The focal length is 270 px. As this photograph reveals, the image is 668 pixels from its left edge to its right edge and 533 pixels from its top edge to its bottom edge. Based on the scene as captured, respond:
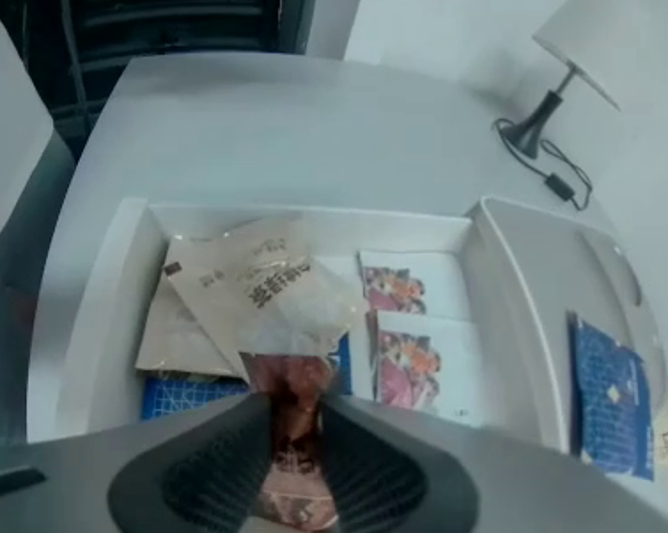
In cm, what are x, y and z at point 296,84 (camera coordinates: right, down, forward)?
(-5.2, -29.2, 37.3)

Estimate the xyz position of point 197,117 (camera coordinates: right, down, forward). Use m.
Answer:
(-0.162, -0.183, 0.272)

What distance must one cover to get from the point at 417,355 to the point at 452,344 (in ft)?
0.101

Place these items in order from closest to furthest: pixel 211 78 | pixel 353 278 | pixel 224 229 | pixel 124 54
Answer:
pixel 224 229 → pixel 353 278 → pixel 211 78 → pixel 124 54

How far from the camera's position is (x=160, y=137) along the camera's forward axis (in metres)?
0.241

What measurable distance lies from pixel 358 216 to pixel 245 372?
0.113m

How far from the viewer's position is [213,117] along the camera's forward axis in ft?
0.914

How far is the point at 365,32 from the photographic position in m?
0.452

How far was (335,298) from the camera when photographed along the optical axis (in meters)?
0.161

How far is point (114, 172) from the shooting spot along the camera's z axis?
20.2 centimetres

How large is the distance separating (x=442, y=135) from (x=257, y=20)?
45.93 inches

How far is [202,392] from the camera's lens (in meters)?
0.122

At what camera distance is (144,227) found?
13.0 centimetres

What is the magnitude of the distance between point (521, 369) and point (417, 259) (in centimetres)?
10.4

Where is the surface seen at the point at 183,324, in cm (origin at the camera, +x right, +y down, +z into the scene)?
(-8.1, 3.2, 12.8)

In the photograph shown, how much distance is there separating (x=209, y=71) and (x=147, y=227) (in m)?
0.367

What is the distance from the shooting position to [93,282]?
10.2cm

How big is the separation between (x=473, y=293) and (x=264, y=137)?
0.864ft

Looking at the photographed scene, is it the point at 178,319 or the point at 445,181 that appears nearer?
the point at 178,319

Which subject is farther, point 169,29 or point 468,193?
point 169,29

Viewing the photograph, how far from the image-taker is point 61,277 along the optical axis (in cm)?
14.2

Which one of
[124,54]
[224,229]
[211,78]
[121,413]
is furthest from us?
[124,54]

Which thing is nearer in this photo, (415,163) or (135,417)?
(135,417)
